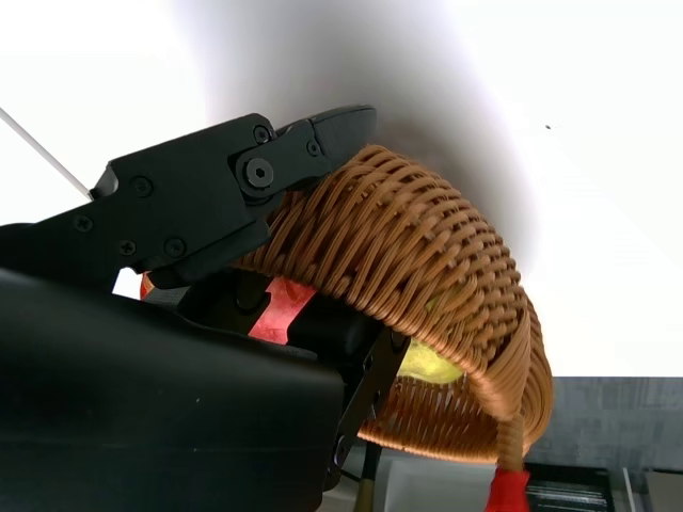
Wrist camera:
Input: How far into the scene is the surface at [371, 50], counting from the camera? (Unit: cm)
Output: Approx. 16.7 cm
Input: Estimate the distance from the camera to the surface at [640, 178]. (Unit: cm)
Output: Approx. 18.9 cm
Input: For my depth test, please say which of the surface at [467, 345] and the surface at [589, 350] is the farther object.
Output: The surface at [589, 350]
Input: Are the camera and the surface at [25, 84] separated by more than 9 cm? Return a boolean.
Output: True
